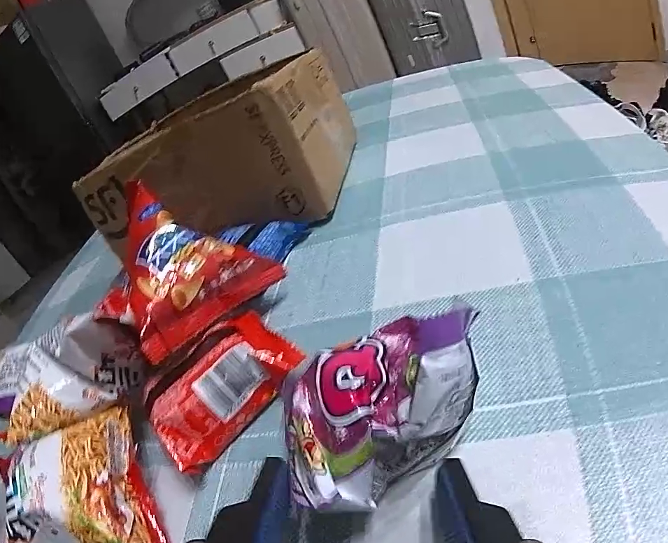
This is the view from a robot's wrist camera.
In terms of distance to the camera, between the crumpled purple snack bag seen at 378,401 and the box seen at 231,156 the larger belongs to the box.
Judging by eye, the point at 23,243 is 103.6 in from the camera.
The point at 137,516 sits 5.9 in from the camera.
The actual distance between the box seen at 231,156 and the point at 23,243 is close to 128.3 in.
